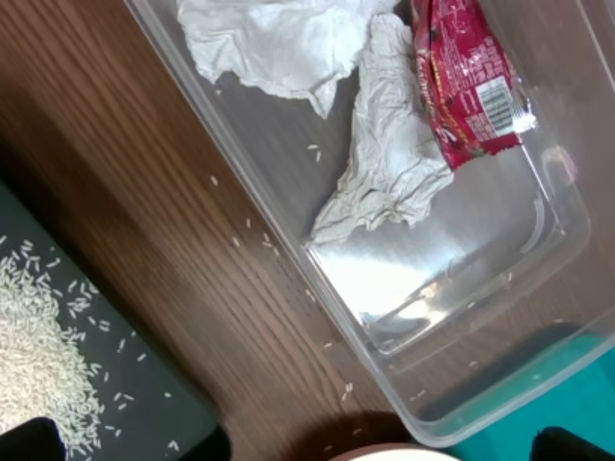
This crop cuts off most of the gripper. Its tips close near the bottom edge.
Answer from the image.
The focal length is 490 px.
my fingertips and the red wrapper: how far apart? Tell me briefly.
25.5 centimeters in a straight line.
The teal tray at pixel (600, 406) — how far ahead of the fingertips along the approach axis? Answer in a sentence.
That'd be 22.6 centimeters.
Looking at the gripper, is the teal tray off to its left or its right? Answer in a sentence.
That's right.
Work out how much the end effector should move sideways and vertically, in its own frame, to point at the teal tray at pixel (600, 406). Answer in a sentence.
Shift 23.7 centimeters to the right and 18.9 centimeters down.
